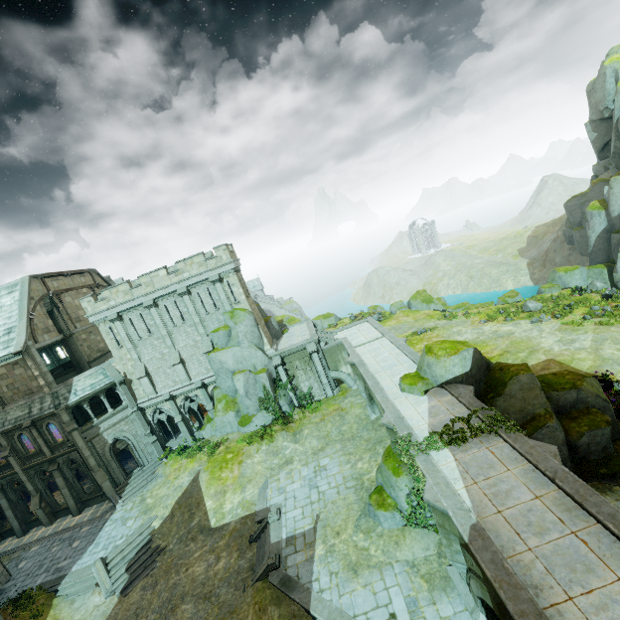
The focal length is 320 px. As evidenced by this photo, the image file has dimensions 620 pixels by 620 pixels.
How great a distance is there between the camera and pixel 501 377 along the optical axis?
16999 mm

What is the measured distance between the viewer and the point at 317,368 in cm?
3016

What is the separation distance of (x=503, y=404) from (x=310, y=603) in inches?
513

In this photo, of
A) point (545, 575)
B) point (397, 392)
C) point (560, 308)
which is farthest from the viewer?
point (560, 308)

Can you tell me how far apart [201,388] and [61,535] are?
1533 cm

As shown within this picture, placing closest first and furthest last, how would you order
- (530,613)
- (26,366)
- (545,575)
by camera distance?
(530,613) < (545,575) < (26,366)

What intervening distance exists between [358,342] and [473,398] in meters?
14.1

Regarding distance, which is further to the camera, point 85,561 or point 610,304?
point 610,304

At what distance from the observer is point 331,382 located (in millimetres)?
30902

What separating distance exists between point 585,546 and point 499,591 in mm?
2733

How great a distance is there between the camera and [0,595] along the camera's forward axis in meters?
21.5

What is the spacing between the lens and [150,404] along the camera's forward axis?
29914 millimetres

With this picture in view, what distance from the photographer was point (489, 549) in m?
9.02

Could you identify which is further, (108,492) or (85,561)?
(108,492)

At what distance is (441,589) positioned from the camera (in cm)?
1287

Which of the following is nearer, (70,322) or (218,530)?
(218,530)

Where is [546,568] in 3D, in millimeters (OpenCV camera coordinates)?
(6244, 6835, 8332)

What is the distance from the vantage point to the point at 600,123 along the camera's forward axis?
36724 mm

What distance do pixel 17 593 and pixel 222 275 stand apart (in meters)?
25.2

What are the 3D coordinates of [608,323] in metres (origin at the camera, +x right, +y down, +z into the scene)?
(24.39, 1.13, 26.06)

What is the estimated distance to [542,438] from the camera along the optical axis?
15201 millimetres

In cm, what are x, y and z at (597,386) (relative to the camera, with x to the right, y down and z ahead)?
(1550, 412, 1715)

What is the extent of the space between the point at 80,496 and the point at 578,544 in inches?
1355
